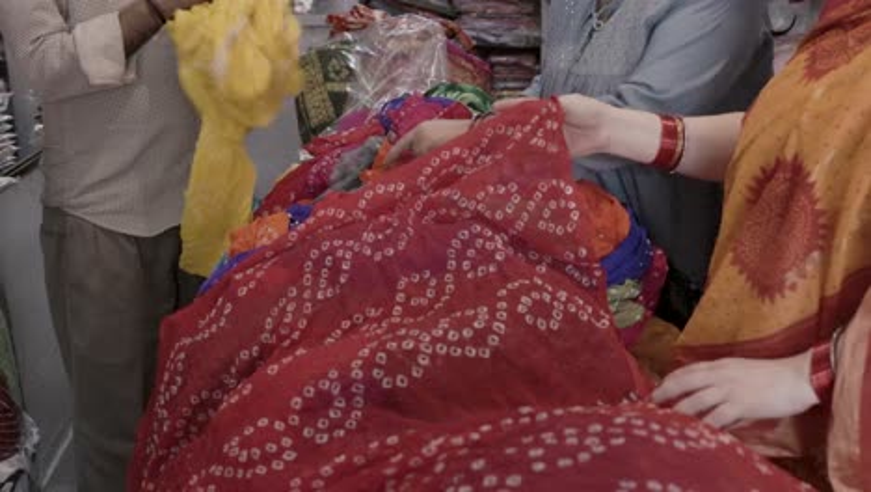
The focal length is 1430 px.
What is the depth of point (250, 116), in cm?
239.0
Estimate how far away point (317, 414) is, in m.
1.569
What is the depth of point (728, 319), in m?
1.789
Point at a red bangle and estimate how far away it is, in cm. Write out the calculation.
Pixel: (821, 371)
Edges: (821, 345), (823, 401)
Apparent size = √((823 - 821)² + (401 - 345)²) = 56 px
Physical size ≈ 6.3 cm
Distance = focal length · physical size / apparent size = 1430 · 6.3 / 56 = 160.9 cm
